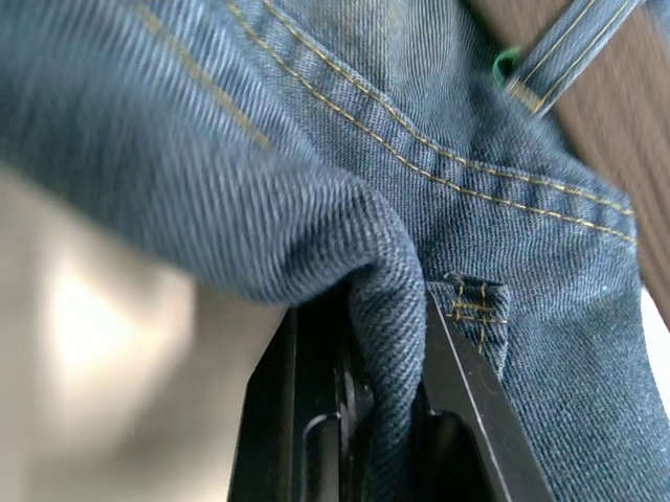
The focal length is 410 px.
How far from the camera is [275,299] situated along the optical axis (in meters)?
0.067

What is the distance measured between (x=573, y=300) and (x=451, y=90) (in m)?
0.063

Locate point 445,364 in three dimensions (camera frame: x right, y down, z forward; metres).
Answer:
(0.017, 0.018, 0.063)

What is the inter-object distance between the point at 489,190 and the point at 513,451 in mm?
64

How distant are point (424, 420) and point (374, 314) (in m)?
0.017

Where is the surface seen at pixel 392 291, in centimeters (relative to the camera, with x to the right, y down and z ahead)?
(0.9, 0.7, 6.2)

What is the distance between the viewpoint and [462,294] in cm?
9.5

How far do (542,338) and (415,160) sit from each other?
5.2cm

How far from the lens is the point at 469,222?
100 mm

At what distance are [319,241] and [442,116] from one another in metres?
0.063

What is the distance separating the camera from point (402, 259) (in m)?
0.062

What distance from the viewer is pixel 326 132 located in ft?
0.312

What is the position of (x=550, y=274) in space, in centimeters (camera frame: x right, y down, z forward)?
(5.4, 0.7, 10.1)

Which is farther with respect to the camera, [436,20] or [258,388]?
[436,20]

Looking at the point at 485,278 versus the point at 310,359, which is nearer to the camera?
the point at 310,359

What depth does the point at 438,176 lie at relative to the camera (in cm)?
10.0

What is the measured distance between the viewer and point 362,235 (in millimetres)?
60

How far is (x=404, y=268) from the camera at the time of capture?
6.2 centimetres

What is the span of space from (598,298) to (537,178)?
1.36 inches

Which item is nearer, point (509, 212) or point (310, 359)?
point (310, 359)

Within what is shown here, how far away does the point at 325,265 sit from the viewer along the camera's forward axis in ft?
0.205
